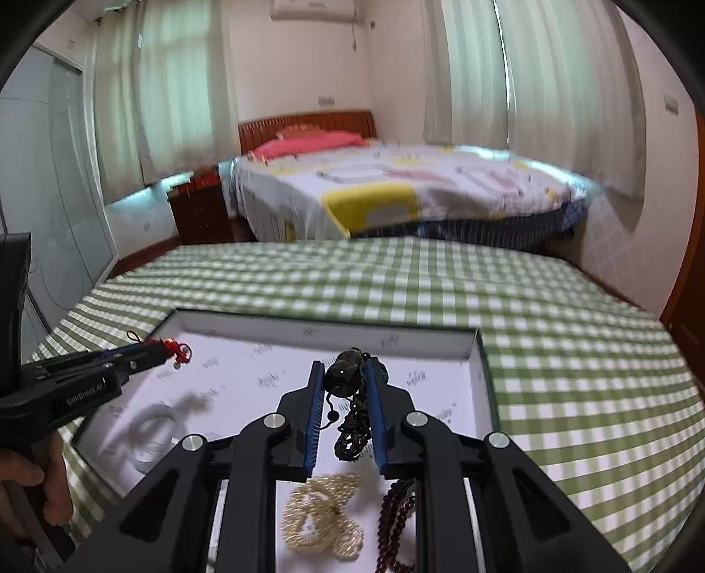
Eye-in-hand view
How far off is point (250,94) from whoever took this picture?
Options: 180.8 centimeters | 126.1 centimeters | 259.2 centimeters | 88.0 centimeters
180.8 centimeters
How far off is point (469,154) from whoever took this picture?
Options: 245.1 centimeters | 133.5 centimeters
133.5 centimeters
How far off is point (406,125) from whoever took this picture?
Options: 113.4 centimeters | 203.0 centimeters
203.0 centimeters
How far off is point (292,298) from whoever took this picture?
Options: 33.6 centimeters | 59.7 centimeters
33.6 centimeters
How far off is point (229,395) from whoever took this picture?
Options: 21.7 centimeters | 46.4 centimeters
21.7 centimeters
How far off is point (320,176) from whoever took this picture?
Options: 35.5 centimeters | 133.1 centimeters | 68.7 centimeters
68.7 centimeters
